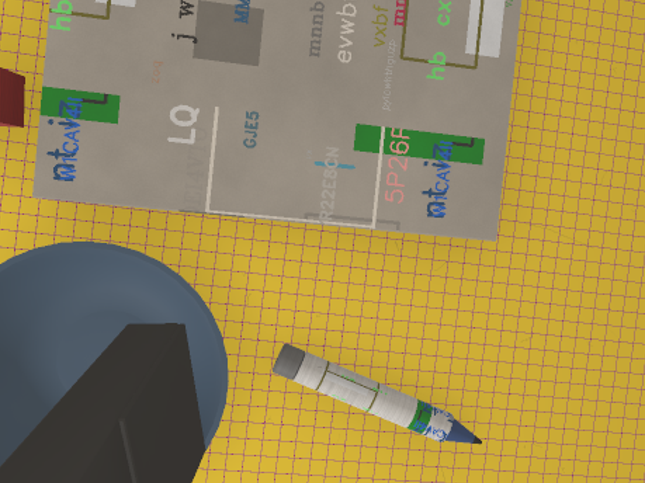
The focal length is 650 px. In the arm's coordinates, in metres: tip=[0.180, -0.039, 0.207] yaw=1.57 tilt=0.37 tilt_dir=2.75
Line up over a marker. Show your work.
Marker: at (370, 396)
Going straight down, the gripper lands at: (366, 242)
Error right in the image ≈ 0.000 m
Error up in the image ≈ -0.084 m
Image right, in the arm's axes = (cos(yaw), sin(yaw)) = (cos(1.57), sin(1.57)) = (0.001, 1.000)
Image up, in the arm's axes = (-sin(yaw), cos(yaw)) = (-1.000, 0.001)
Move = error right × image right + error up × image up = 0.000 × (0.001, 1.000) + (-0.084) × (-1.000, 0.001) = (0.084, 0.000) m
New position = tip + move = (0.180, -0.039) + (0.084, 0.000) = (0.264, -0.039) m
Distance to move = √(0.084² + 0.000²) = 0.084 m
Lined up to begin with (within 0.02 m)? 0.084 ≥ 0.02, so no
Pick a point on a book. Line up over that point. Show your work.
Book: at (276, 62)
Going straight down, the gripper lands at: (366, 242)
Error right in the image ≈ -0.047 m
Error up in the image ≈ 0.097 m
Image right, in the arm's axes = (cos(yaw), sin(yaw)) = (cos(1.57), sin(1.57)) = (0.001, 1.000)
Image up, in the arm's axes = (-sin(yaw), cos(yaw)) = (-1.000, 0.001)
Move = error right × image right + error up × image up = -0.047 × (0.001, 1.000) + 0.097 × (-1.000, 0.001) = (-0.097, -0.047) m
New position = tip + move = (0.180, -0.039) + (-0.097, -0.047) = (0.083, -0.086) m
Distance to move = √((-0.097)² + (-0.047)²) = 0.108 m
Lined up to begin with (within 0.02 m)? 0.108 ≥ 0.02, so no
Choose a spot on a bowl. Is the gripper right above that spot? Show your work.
Bowl: at (65, 330)
Going straight down, the gripper lands at: (366, 242)
Error right in the image ≈ -0.160 m
Error up in the image ≈ -0.043 m
Image right, in the arm's axes = (cos(yaw), sin(yaw)) = (cos(1.57), sin(1.57)) = (0.001, 1.000)
Image up, in the arm's axes = (-sin(yaw), cos(yaw)) = (-1.000, 0.001)
Move = error right × image right + error up × image up = -0.160 × (0.001, 1.000) + (-0.043) × (-1.000, 0.001) = (0.043, -0.160) m
New position = tip + move = (0.180, -0.039) + (0.043, -0.160) = (0.223, -0.199) m
Distance to move = √(0.043² + (-0.160)²) = 0.166 m
Lined up (within 0.02 m)? 0.166 ≥ 0.02, so no
